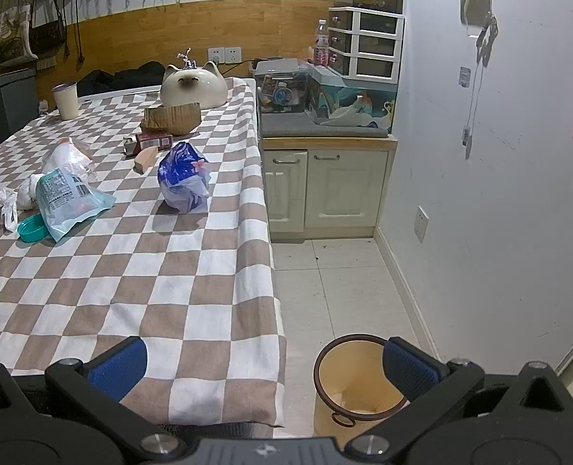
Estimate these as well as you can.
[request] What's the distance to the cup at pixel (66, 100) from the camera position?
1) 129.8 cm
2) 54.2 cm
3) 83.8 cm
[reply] 3) 83.8 cm
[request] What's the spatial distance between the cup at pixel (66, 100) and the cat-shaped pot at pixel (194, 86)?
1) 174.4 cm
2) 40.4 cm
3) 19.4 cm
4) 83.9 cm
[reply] 2) 40.4 cm
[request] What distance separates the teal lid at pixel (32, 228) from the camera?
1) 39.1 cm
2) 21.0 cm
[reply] 1) 39.1 cm
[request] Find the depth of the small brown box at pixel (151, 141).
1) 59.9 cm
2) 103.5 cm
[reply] 1) 59.9 cm
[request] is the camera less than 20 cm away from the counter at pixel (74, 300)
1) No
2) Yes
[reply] 1) No
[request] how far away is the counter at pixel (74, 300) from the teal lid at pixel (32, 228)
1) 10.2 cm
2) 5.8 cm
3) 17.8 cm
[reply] 3) 17.8 cm
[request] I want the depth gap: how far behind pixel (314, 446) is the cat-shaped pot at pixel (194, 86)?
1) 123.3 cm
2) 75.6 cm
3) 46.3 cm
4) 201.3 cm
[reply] 2) 75.6 cm
